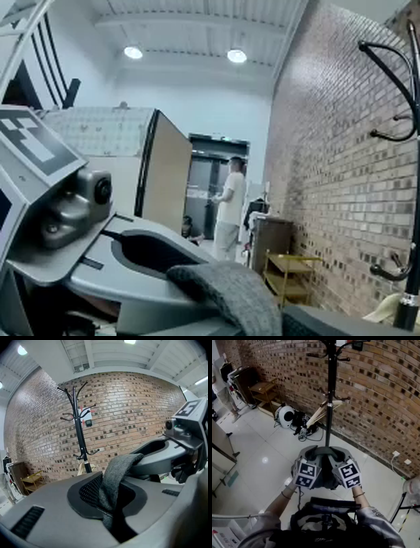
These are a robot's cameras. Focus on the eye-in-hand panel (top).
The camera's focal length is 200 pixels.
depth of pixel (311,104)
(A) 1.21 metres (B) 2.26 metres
(B) 2.26 metres
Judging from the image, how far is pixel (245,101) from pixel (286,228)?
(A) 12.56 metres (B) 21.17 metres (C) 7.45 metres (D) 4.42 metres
(D) 4.42 metres
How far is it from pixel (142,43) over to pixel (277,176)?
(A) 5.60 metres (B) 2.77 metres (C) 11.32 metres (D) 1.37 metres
(A) 5.60 metres
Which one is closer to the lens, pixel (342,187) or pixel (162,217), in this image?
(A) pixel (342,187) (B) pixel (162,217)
(A) pixel (342,187)
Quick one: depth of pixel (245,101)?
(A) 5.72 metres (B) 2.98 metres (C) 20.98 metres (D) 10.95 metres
(A) 5.72 metres
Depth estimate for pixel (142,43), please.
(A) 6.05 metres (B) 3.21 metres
(A) 6.05 metres
